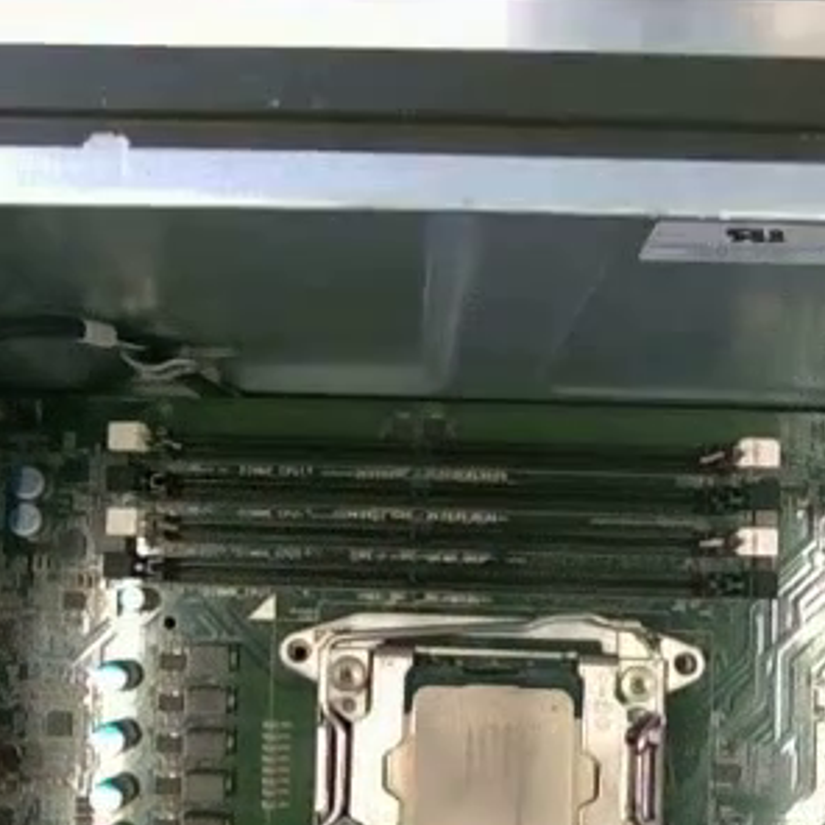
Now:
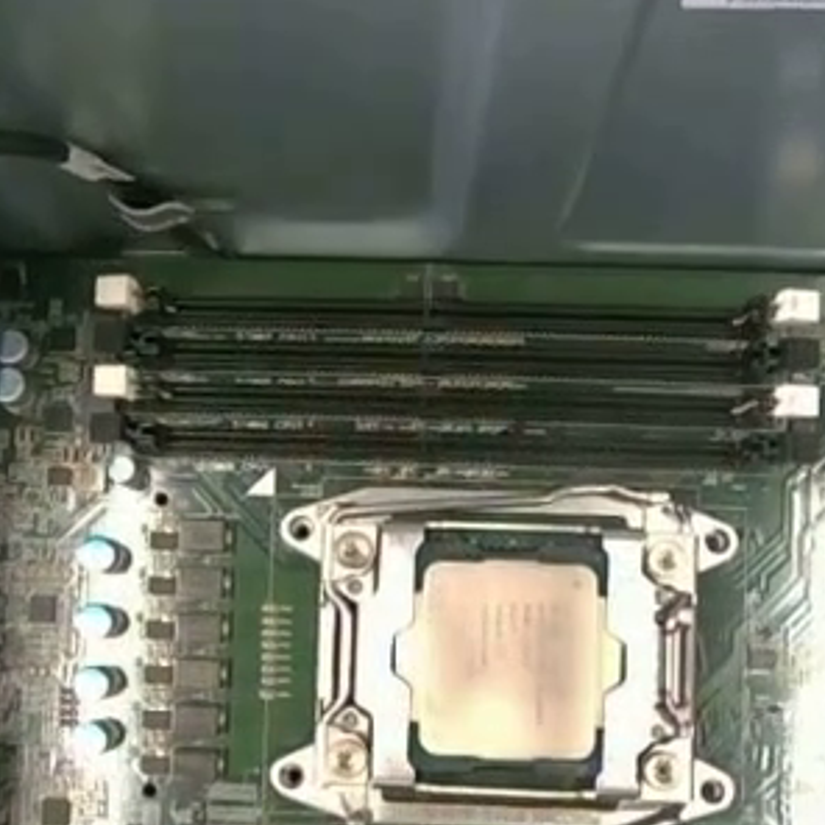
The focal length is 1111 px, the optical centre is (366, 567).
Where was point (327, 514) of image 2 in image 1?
[323, 639]
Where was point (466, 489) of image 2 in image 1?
[453, 614]
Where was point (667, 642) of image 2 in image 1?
[637, 760]
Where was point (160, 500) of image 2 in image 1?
[168, 623]
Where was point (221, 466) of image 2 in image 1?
[225, 592]
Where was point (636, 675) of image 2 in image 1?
[609, 791]
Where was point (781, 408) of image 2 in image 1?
[745, 547]
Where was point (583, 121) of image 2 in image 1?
[556, 319]
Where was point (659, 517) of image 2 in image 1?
[631, 642]
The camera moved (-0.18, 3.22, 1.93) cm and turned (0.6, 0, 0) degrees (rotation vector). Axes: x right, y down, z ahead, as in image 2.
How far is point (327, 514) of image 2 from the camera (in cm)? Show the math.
Match in image 1: (323, 639)
Lens distortion: small
Without the rotation = (323, 639) rotated by (-0.6, 0, 0) degrees = (323, 651)
Disparity in y = 651 - 514 = 137 px
Pixels from centre = 651 - 567 = 84 px
Depth = (focal length × move down - pixels from centre × move ahead) / disparity = (1111 × 3.22 - 84 × 1.93) / 137 = (3577.42 - 162.12) / 137 = 3415.3 / 137 = 24.9 cm
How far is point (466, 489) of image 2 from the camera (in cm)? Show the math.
Match in image 1: (453, 614)
Lens distortion: small
Without the rotation = (453, 614) rotated by (-0.6, 0, 0) degrees = (453, 626)
Disparity in y = 626 - 489 = 137 px
Pixels from centre = 626 - 567 = 59 px
Depth = (focal length × move down - pixels from centre × move ahead) / disparity = (1111 × 3.22 - 59 × 1.93) / 137 = (3577.42 - 113.87) / 137 = 3463.55 / 137 = 25.3 cm
